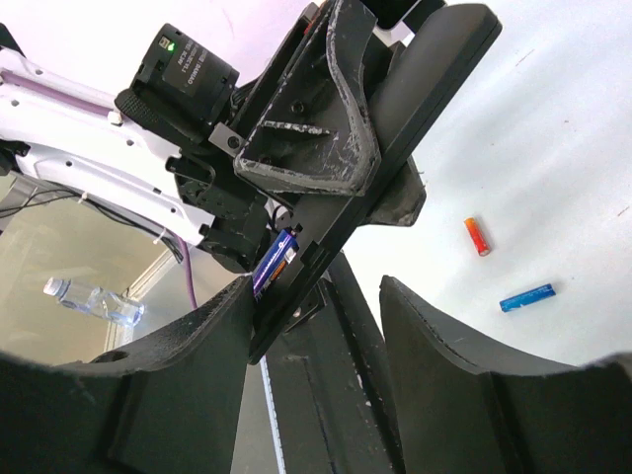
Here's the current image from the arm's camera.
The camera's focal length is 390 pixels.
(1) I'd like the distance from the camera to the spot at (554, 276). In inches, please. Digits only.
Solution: 12
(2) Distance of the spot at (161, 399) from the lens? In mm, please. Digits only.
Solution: 64
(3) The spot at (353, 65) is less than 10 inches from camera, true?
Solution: yes
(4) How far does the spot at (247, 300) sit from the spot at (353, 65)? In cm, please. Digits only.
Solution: 11
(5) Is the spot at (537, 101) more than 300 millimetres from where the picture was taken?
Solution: yes
